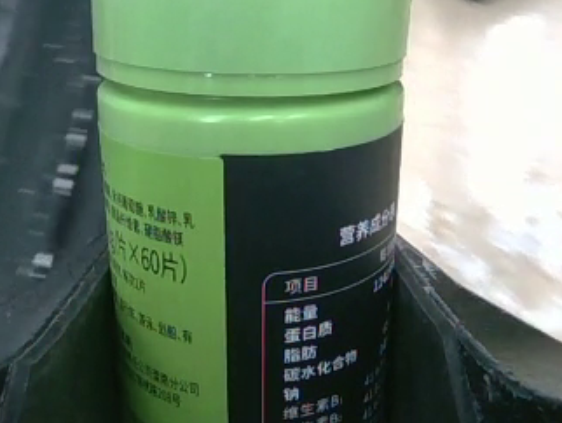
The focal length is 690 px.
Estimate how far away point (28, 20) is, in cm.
39.6
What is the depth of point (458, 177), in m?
0.343
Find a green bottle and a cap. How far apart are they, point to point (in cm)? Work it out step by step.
Green bottle: at (250, 67), depth ≈ 8.7 cm
Cap: at (196, 20), depth ≈ 8.7 cm
Gap across the image ≈ 0.9 cm
Depth gap = 8.7 - 8.7 = 0.0 cm
Distance = √(gap across the image² + depth gap²) = √(0.9² + 0.0²) = 0.9 cm
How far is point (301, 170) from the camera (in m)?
0.092
